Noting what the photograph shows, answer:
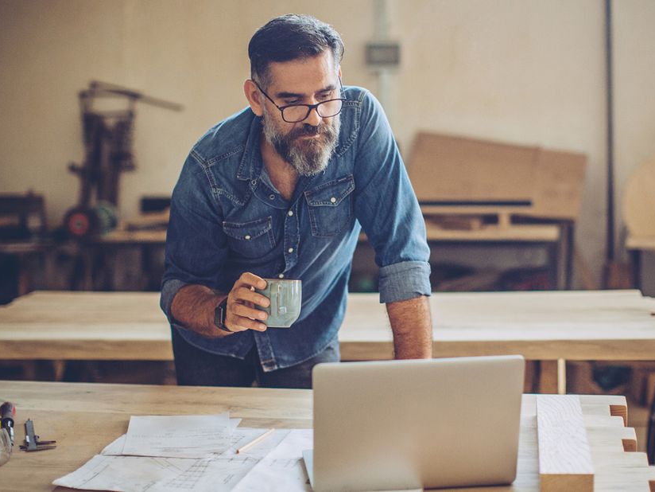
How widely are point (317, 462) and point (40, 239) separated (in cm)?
433

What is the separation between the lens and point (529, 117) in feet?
15.9

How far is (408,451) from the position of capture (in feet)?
3.87

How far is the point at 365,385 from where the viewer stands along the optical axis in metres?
1.14

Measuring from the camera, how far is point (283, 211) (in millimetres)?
1878

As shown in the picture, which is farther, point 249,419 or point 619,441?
point 249,419

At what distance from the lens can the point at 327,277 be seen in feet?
6.52

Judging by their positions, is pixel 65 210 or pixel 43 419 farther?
pixel 65 210

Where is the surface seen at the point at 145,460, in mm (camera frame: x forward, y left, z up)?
(1383, 331, -389)

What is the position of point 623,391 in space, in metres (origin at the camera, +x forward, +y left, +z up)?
(4.14, -1.67, -0.82)

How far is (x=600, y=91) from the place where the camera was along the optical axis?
4730 mm

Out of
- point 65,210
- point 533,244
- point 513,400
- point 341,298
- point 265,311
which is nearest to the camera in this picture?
point 513,400

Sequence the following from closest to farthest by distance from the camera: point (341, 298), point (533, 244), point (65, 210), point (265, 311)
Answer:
1. point (265, 311)
2. point (341, 298)
3. point (533, 244)
4. point (65, 210)

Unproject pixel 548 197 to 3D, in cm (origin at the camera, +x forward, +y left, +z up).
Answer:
(451, -135, 29)

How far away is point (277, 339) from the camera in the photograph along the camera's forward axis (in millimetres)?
2017

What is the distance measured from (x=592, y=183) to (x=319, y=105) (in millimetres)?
3544

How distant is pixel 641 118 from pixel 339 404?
4156 mm

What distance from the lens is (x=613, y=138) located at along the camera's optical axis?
4.69m

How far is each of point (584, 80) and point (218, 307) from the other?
3809mm

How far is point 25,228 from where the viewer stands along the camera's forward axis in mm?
5122

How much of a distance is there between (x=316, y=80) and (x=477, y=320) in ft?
3.95

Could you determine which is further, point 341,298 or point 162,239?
point 162,239

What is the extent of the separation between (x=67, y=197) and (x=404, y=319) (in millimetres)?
4353
